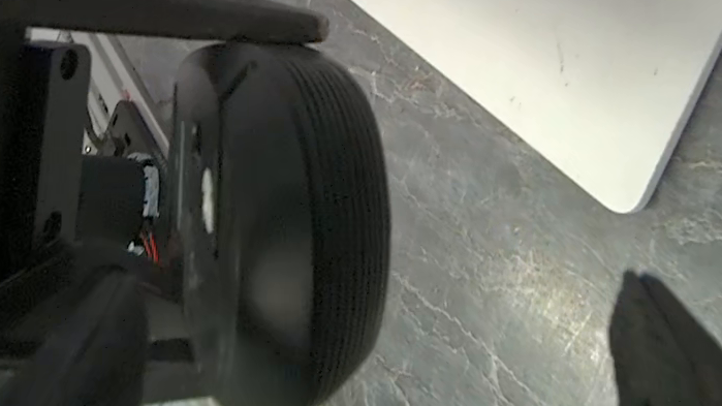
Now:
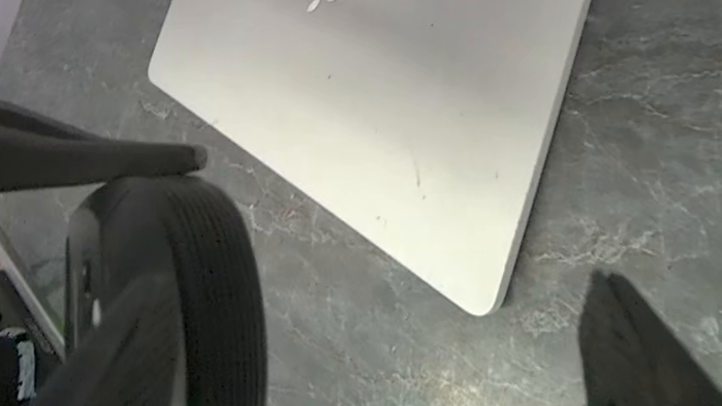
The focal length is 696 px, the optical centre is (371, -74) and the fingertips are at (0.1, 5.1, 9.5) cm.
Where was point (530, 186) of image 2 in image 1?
[694, 90]
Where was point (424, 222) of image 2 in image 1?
[564, 110]
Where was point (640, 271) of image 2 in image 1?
out of view
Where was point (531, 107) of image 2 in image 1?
[706, 8]
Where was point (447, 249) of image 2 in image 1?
[589, 141]
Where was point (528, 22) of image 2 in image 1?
out of view
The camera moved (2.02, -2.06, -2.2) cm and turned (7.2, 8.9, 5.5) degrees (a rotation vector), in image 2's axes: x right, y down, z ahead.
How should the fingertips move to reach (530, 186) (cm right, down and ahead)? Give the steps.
In image 1: (694, 90)
Lens distortion: small
Corrected for the turn = (694, 90) rotated by (-7.2, -8.9, -5.5) degrees = (597, 146)
Shift in x = 597 - 530 = 67 px
Pixels from centre = 597 - 371 = 226 px
Depth = (focal length * move right - pixels from centre * move ahead) / shift = (696 * 2.02 - 226 * (-2.2)) / 67 = (1405.92 - (-497.2)) / 67 = 1903.12 / 67 = 28.4 cm
Right of the camera ~ 6.5 cm
Down from the camera ~ 10.0 cm
From the fingertips = (right, down, depth) - fingertips = (6.5, 10.0, 28.4) - (0.1, 5.1, 9.5) = (6.4, 4.9, 18.9) cm
Is that point where the fingertips would close? no
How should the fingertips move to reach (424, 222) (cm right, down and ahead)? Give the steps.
In image 1: (564, 110)
Lens distortion: small
Corrected for the turn = (564, 110) rotated by (-7.2, -8.9, -5.5) degrees = (478, 185)
Shift in x = 478 - 424 = 54 px
Pixels from centre = 478 - 371 = 107 px
Depth = (focal length * move right - pixels from centre * move ahead) / shift = (696 * 2.02 - 107 * (-2.2)) / 54 = (1405.92 - (-235.4)) / 54 = 1641.32 / 54 = 30.4 cm
Right of the camera ~ 2.3 cm
Down from the camera ~ 12.1 cm
From the fingertips = (right, down, depth) - fingertips = (2.3, 12.1, 30.4) - (0.1, 5.1, 9.5) = (2.2, 7.0, 20.9) cm
Is that point where the fingertips would close? no
